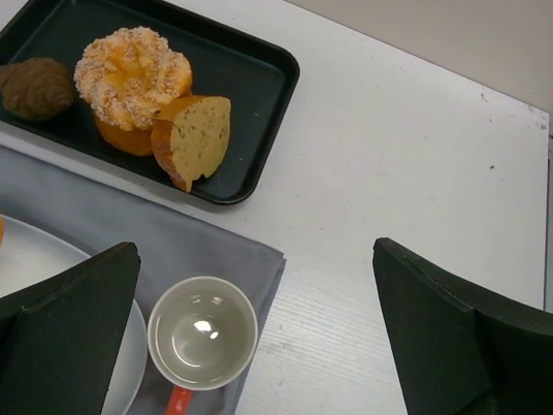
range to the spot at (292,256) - 45.0 centimeters
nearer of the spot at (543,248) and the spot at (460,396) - The spot at (460,396)
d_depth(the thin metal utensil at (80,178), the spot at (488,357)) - Not found
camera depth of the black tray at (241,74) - 53.1 centimeters
